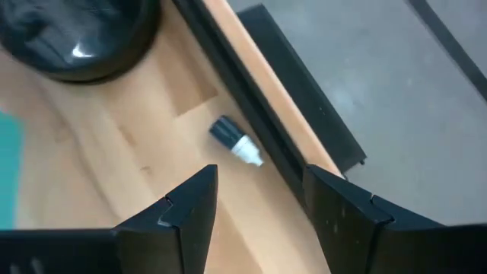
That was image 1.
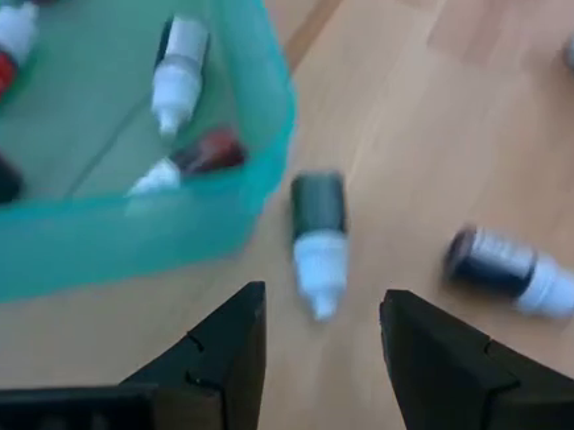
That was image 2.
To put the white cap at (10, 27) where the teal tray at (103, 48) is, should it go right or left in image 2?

right

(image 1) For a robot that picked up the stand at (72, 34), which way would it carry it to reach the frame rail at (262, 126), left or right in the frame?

right

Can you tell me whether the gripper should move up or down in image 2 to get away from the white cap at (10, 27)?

down

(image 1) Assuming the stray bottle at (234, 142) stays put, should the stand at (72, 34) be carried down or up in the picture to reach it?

down

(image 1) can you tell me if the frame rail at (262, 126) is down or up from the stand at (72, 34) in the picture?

down

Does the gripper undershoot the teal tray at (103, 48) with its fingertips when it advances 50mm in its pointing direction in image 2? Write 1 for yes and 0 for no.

1

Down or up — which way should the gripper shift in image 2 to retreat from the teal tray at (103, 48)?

down

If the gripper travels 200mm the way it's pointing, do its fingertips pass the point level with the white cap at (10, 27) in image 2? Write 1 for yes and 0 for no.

1

